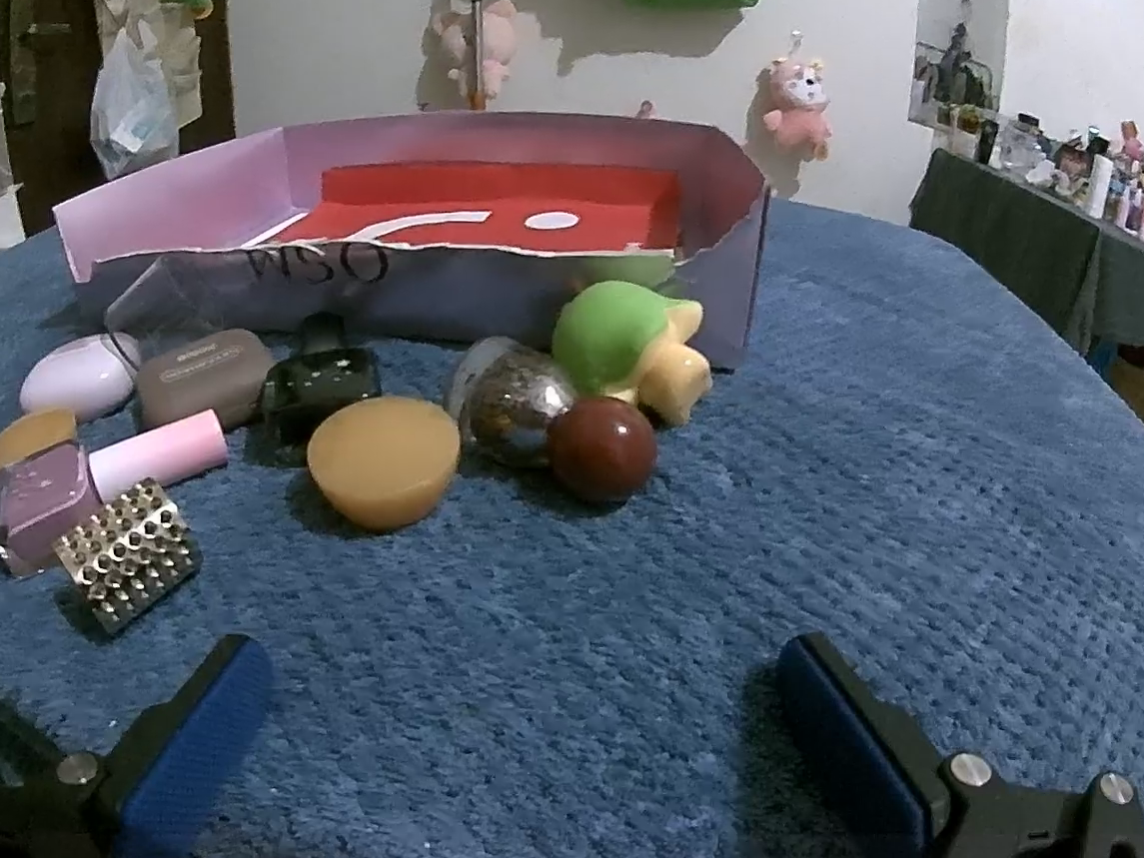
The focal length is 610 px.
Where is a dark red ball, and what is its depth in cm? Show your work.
Pixel: (599, 444)
Opposite edges: (548, 450), (656, 450)
Size in the image = 656 − 548 = 108 px
Actual size ≈ 2.7 cm
Distance = focal length × actual size ÷ size in the image = 610 × 2.7 ÷ 108 = 15.2 cm
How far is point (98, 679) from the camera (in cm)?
10.7
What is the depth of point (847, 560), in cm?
13.5
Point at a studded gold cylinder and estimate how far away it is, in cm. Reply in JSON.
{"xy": [133, 553], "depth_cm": 11.5}
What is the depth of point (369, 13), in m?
1.163
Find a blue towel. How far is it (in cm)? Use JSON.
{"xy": [522, 783], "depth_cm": 9.6}
